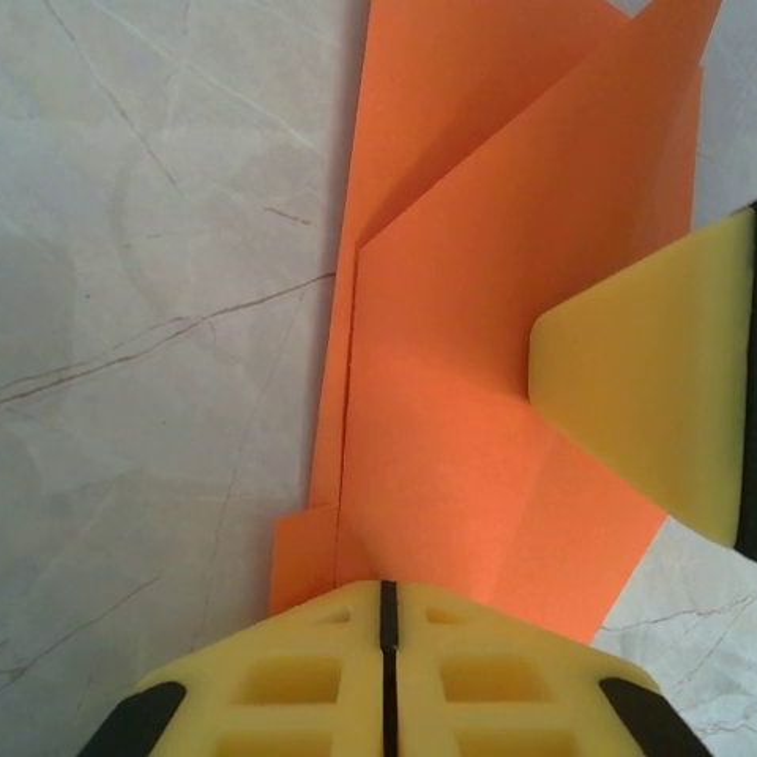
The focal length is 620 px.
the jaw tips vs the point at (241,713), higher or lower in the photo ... Higher
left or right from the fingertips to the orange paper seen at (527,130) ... Right
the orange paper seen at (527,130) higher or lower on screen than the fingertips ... Higher
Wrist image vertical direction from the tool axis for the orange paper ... Up
